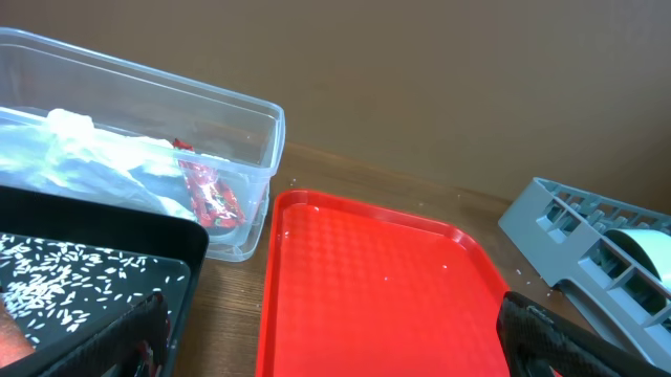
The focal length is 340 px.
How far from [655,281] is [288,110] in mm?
544

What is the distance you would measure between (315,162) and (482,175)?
13.82 inches

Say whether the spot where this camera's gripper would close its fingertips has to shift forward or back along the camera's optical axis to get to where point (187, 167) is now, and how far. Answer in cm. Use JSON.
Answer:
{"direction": "forward", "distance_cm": 17.9}

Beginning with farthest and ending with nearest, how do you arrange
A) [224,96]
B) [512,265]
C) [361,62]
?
[361,62] > [512,265] > [224,96]

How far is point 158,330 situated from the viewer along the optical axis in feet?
0.295

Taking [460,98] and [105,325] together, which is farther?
[460,98]

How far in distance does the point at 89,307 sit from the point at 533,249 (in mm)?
577

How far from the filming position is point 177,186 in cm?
28.4

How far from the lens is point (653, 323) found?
0.372 m

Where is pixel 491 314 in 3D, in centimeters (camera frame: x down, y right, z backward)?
(14.5, 18.0, -39.3)

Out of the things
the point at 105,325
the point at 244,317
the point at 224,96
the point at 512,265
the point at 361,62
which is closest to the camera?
the point at 105,325

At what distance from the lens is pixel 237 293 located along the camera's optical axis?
303 mm

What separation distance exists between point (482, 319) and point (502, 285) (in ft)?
0.224

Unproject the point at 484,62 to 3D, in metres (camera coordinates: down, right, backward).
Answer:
(-0.214, 0.250, -0.567)

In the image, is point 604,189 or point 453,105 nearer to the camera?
point 453,105

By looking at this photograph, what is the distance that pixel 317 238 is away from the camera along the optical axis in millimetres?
404

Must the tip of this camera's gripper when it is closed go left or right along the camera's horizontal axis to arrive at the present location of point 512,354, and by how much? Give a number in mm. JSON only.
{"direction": "right", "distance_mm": 47}

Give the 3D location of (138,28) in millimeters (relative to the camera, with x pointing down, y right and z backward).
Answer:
(-242, -296, -505)

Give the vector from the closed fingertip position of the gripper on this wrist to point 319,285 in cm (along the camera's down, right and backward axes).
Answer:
(6.2, -1.6, -24.7)

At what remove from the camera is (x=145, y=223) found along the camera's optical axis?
28.7cm

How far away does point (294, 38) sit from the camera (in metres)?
0.528

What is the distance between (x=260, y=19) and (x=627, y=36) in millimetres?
599

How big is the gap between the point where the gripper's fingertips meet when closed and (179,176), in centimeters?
22.7

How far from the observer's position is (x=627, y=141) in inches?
26.31

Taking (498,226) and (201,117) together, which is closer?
(201,117)

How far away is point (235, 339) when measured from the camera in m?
0.266

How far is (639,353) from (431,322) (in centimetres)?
24.3
